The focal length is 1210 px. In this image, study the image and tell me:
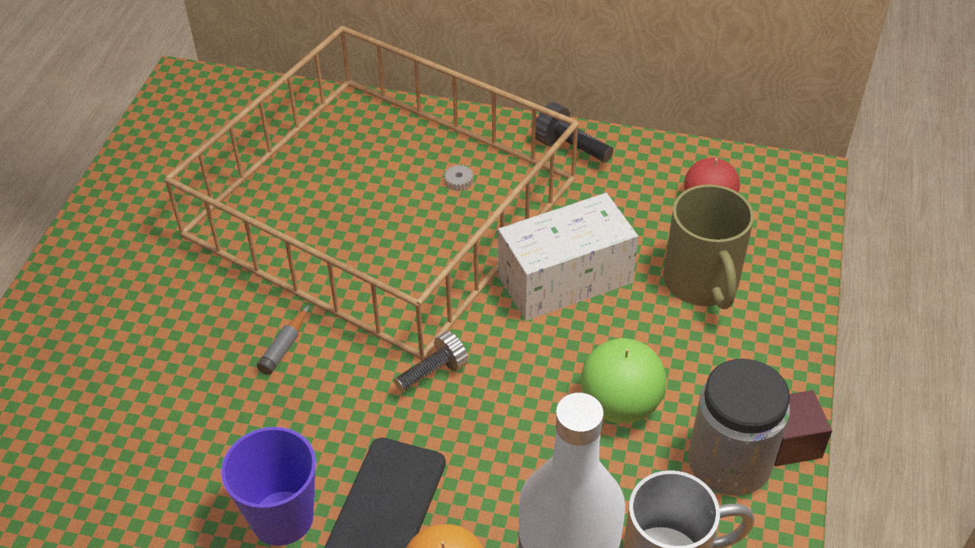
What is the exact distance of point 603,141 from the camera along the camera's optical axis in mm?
1394

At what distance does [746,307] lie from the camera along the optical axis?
1.227m

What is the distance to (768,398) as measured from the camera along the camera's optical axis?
39.93 inches

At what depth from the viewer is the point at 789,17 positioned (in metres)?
1.368

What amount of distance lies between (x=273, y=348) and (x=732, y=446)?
1.476ft

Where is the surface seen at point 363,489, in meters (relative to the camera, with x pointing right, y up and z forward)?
(-0.111, -0.193, 1.080)

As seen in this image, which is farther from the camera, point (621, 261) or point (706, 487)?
point (621, 261)

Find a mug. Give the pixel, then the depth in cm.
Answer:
(680, 514), 103.4 cm

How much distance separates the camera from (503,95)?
131.8 centimetres

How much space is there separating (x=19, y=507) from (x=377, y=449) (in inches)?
12.72

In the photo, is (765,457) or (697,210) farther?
(697,210)

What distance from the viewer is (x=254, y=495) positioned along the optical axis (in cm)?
106.5

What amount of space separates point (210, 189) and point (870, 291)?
57.72 inches

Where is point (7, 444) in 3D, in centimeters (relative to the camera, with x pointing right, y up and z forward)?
(-44.8, -15.9, 112.5)

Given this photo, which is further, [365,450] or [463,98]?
[463,98]

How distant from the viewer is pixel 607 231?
3.935 feet

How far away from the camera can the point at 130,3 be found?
9.753 feet

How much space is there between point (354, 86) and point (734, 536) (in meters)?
0.728

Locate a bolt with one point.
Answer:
[442,356]
